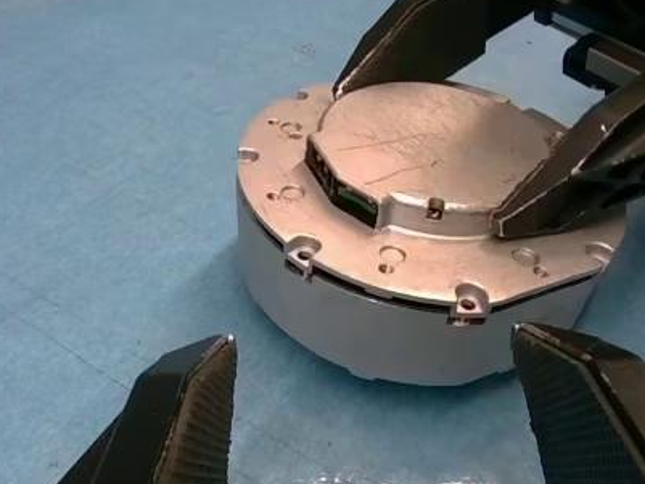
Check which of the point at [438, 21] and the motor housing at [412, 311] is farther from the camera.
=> The point at [438, 21].
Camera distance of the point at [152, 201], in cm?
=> 19.3 cm.
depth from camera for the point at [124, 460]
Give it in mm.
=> 69 mm.
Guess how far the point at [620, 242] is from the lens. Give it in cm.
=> 13.7 cm.
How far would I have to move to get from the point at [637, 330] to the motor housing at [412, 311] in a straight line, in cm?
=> 8.2 cm.
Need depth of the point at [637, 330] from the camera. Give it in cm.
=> 17.1 cm.
